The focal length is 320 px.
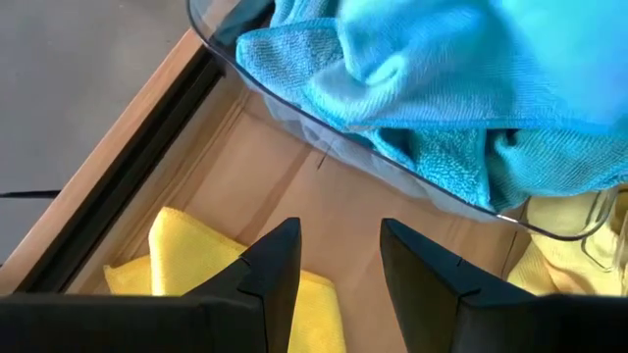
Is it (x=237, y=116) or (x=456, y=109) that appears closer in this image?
(x=456, y=109)

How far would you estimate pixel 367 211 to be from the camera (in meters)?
0.264

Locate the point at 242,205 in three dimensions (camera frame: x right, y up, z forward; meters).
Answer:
(-0.058, -0.020, 0.251)

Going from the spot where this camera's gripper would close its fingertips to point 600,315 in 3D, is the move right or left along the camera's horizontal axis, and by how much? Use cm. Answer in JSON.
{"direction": "right", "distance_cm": 2.2}

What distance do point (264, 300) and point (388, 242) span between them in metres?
0.050

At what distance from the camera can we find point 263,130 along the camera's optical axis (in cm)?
26.1

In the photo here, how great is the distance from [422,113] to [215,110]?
169 mm

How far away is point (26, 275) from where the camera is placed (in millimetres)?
216

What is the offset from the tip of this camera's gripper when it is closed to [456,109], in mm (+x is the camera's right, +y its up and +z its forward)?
(60, 54, 50)

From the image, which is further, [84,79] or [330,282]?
[84,79]

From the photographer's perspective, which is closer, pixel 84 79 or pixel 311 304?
pixel 311 304

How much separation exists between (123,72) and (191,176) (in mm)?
1035

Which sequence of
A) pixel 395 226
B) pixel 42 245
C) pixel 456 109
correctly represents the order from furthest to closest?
1. pixel 42 245
2. pixel 456 109
3. pixel 395 226

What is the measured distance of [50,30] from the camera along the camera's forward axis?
1.041 meters

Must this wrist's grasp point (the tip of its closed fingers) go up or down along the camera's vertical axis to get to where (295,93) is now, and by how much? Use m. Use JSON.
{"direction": "up", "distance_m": 0.069}

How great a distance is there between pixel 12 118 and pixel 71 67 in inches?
9.28

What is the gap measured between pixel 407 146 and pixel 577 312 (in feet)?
0.491

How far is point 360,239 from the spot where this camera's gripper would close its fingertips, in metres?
0.155

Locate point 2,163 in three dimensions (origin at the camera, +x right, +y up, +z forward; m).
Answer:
(-0.965, 0.051, 0.967)

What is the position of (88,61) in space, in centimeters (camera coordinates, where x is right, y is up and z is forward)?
(-75.5, 39.3, 104.2)

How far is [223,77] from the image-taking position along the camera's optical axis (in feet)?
0.860

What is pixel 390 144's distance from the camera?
0.591 feet

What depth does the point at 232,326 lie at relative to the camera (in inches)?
1.53

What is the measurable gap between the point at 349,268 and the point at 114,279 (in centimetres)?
17.5

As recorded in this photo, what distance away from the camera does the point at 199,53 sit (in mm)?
254

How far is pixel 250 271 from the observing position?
6.7 centimetres

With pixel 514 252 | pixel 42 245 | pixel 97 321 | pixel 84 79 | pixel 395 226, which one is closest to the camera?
pixel 97 321
